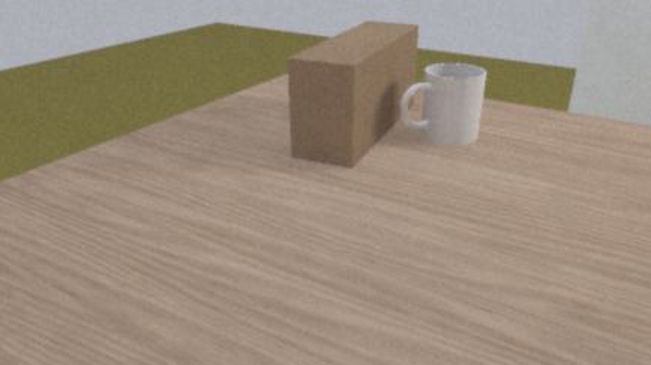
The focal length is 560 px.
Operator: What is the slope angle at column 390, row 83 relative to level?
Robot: 90 deg
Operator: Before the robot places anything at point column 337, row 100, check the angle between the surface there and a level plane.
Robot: 90 deg
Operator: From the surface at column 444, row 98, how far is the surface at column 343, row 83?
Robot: 148 millimeters
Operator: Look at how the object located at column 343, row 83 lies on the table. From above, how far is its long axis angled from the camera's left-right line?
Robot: 66 deg
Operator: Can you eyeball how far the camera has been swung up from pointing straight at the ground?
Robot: 64 deg
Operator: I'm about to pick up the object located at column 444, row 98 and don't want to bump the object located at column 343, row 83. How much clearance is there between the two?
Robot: 24 millimeters
